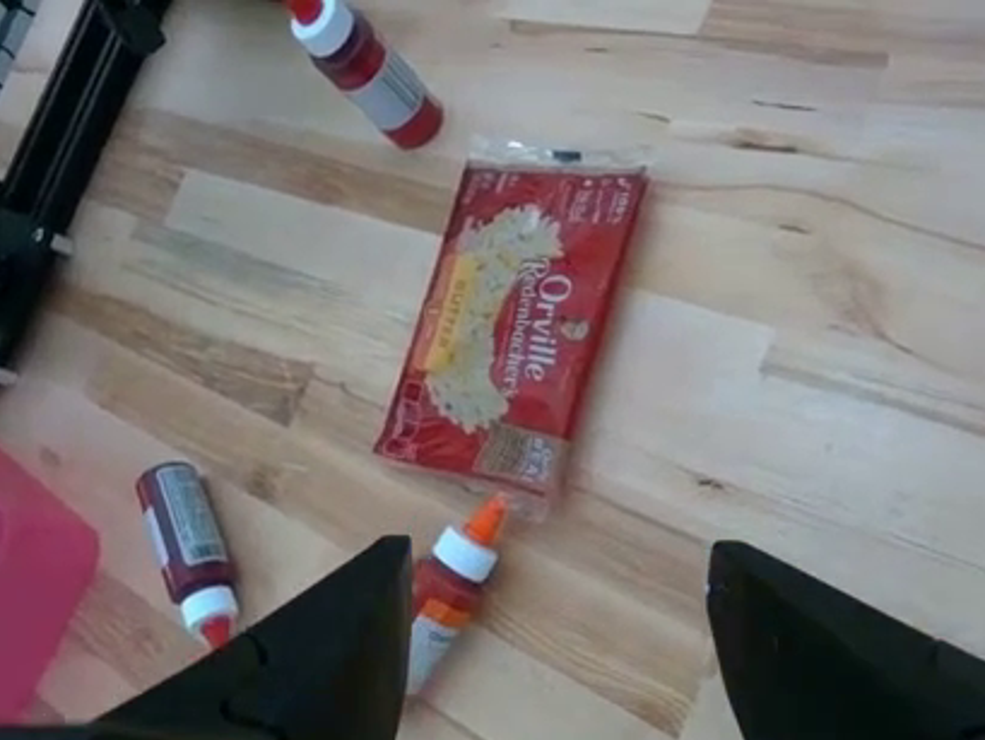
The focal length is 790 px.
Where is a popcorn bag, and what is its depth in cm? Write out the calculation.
Location: (521, 307)
Endpoints: (464, 475), (564, 150)
Span in pixels = √((564 - 464)² + (475 - 150)²) = 340 px
Real span ≈ 17.3 cm
Distance from the camera = focal length · real span / span in pixels = 790 · 17.3 / 340 = 40.2 cm
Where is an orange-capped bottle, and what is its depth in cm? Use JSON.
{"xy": [449, 594], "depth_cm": 34.8}
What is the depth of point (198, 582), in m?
0.418
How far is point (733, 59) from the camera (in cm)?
37.6
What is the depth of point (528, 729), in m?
0.348
